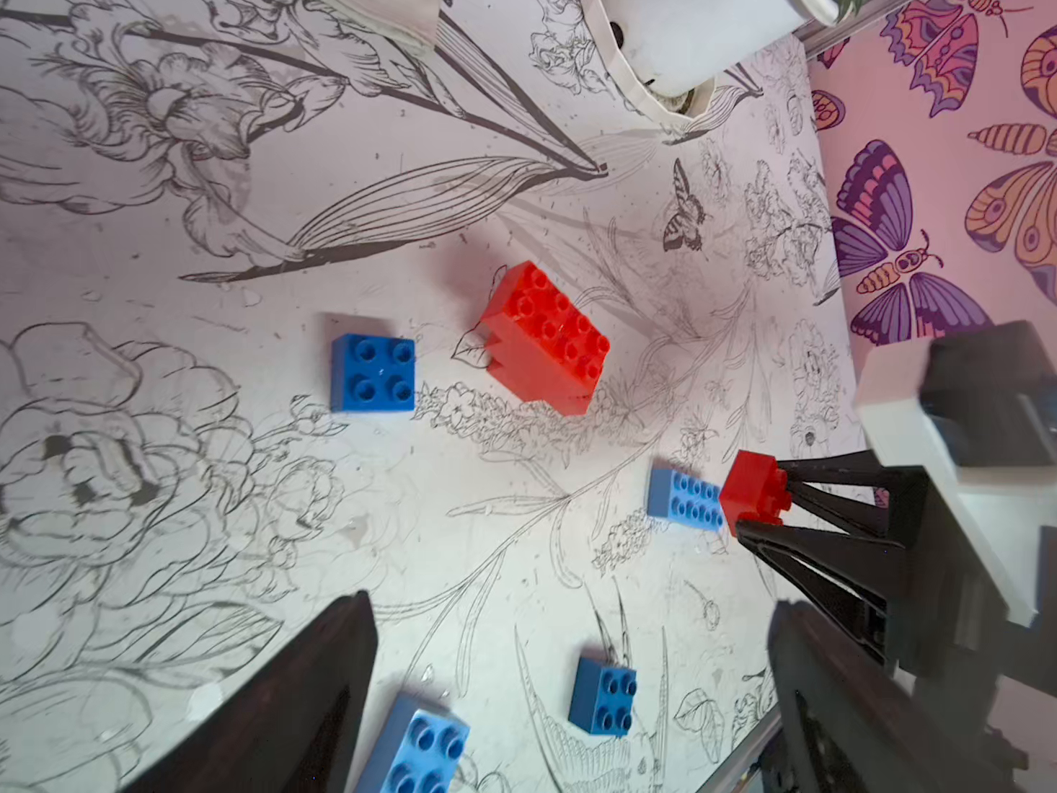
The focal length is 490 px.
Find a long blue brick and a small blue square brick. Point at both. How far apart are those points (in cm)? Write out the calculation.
Long blue brick: at (682, 498), depth ≈ 34.7 cm
Small blue square brick: at (371, 374), depth ≈ 21.3 cm
Offset across the image ≈ 18.8 cm
Depth offset = 34.7 - 21.3 = 13.4 cm
Straight-line distance = √(offset across the image² + depth offset²) = √(18.8² + 13.4²) = 23.1 cm
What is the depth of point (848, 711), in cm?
7.1
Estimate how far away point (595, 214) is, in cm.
35.4
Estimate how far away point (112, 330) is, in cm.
17.3
